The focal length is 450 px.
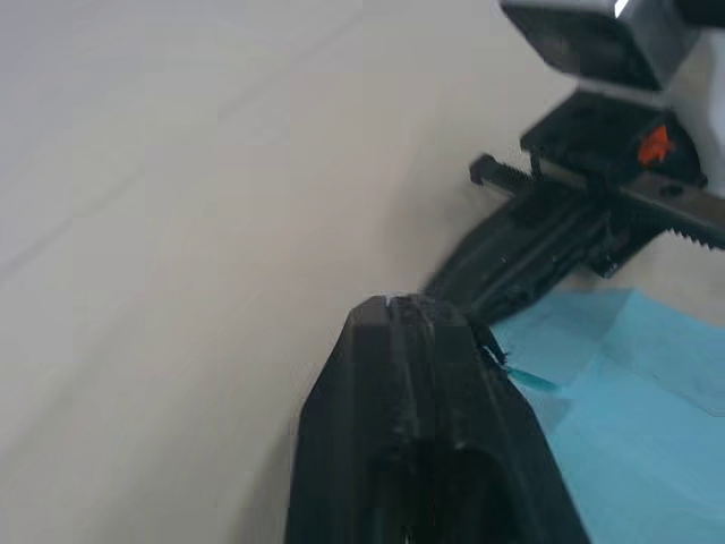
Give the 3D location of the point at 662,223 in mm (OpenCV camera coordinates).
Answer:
(87, -14, 128)

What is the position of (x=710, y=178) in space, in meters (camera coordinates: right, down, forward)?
(0.117, -0.031, 0.148)

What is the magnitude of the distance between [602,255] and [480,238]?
42 mm

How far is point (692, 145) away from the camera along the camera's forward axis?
0.142 m

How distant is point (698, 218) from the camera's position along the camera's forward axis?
0.387ft

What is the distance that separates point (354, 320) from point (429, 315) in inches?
0.51

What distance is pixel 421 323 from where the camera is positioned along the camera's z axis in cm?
7.3

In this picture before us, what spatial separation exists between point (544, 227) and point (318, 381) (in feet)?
0.317

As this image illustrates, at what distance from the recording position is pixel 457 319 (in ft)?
0.247

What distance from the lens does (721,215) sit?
116 millimetres

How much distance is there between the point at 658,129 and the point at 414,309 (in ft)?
0.359

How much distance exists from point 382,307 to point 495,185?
0.368 ft

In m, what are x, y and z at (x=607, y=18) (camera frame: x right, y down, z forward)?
(0.057, -0.059, 0.103)

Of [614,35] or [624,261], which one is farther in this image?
[624,261]

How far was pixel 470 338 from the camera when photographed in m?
0.070

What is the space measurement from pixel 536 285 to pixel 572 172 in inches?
1.56

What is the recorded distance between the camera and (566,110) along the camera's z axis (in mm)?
151

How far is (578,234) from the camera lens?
0.136 meters

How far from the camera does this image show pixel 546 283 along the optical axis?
13.4 cm
